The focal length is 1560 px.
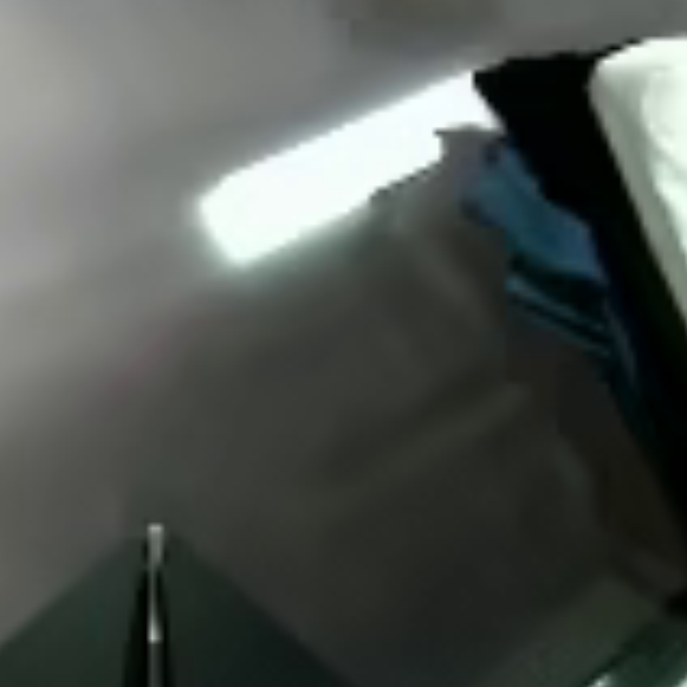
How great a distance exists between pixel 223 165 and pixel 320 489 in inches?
6.55

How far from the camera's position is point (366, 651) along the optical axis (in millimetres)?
709

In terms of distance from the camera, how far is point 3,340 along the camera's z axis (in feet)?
2.100

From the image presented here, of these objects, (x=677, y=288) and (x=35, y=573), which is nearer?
(x=35, y=573)

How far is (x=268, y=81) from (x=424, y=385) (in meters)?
0.175

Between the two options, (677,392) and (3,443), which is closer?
(3,443)

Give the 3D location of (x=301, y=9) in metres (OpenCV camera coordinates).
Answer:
(-0.023, -0.180, 0.842)

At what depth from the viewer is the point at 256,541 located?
0.690 meters

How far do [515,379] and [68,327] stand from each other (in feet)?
0.900

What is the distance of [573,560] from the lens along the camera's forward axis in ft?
2.691

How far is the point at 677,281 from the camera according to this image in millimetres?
889

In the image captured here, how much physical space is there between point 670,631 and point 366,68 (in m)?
0.342

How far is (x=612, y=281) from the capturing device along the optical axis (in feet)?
2.940

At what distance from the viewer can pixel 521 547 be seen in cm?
79.9

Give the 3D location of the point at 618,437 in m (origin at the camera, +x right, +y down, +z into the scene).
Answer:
(0.150, 0.052, 0.879)

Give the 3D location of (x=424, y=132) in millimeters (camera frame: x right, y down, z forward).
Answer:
(44, -116, 869)

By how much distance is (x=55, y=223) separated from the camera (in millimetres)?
681

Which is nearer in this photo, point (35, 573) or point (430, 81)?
point (35, 573)

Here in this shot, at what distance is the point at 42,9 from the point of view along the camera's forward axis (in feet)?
2.375

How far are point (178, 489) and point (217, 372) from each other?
0.064m

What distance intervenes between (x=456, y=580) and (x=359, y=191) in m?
0.206
